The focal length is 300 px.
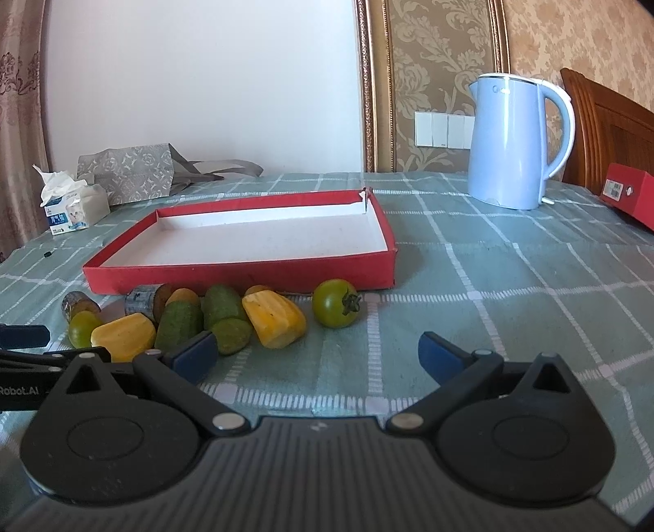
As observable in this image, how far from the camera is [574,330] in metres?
0.180

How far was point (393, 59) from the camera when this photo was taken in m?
0.614

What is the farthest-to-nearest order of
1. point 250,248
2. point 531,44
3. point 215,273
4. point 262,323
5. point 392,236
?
point 531,44, point 250,248, point 392,236, point 215,273, point 262,323

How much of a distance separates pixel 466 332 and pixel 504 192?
35.6 cm

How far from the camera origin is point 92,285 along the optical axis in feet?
0.862

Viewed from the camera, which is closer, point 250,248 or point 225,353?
point 225,353

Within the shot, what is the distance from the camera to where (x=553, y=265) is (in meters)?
0.270

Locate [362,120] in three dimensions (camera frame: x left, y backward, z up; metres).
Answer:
(-0.111, -0.692, 0.342)

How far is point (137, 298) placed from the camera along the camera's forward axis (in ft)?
0.699

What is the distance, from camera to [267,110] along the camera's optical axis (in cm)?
78.4

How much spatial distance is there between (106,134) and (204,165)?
0.553m

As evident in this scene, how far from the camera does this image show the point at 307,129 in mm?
801

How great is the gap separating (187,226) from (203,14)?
73.7 centimetres

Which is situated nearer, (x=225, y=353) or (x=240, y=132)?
(x=225, y=353)

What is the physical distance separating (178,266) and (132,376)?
180 mm

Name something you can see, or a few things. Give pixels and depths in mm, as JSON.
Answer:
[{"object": "ribbed yellow chunk", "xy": [275, 320], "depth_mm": 181}, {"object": "curled stem", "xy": [351, 303], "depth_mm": 208}]

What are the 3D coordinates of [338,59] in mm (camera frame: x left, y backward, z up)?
(-57, -703, 546)

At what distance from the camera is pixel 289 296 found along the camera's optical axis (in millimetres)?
260
